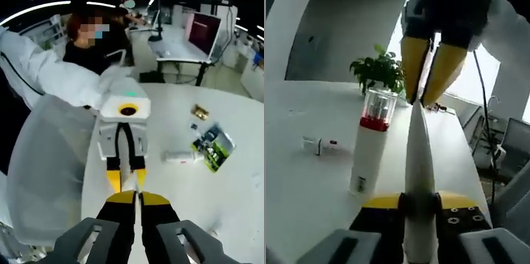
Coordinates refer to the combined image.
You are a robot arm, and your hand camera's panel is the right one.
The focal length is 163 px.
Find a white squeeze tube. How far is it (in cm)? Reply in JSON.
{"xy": [419, 152], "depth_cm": 11.3}
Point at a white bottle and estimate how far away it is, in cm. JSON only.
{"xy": [367, 145], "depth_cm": 19.7}
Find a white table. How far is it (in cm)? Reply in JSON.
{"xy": [287, 164], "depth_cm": 20.5}
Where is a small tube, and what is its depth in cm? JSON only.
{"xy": [322, 142], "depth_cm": 27.7}
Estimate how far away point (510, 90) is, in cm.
221.8
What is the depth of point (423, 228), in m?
0.091
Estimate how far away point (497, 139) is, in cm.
210.8
